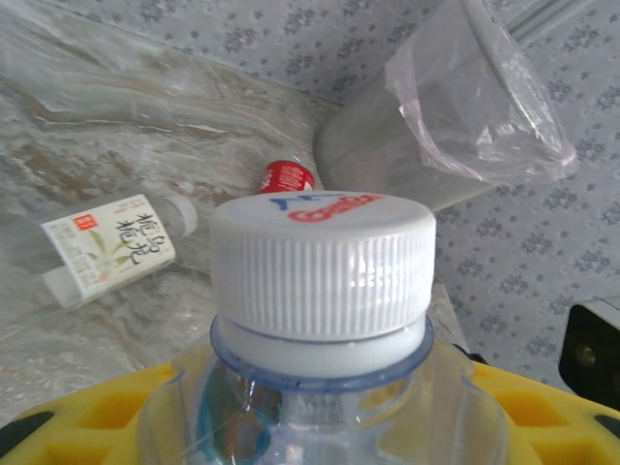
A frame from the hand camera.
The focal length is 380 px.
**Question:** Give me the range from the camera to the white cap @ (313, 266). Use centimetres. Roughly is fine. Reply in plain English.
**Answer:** The white cap @ (313, 266) lies at roughly 6cm from the camera.

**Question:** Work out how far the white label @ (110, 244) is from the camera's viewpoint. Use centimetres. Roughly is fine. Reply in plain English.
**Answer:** Measured from the camera, the white label @ (110, 244) is 28cm away.

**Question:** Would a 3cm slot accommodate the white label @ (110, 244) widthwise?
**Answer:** no

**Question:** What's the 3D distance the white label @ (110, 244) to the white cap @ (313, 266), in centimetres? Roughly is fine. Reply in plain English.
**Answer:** The real-world distance between the white label @ (110, 244) and the white cap @ (313, 266) is approximately 27cm.

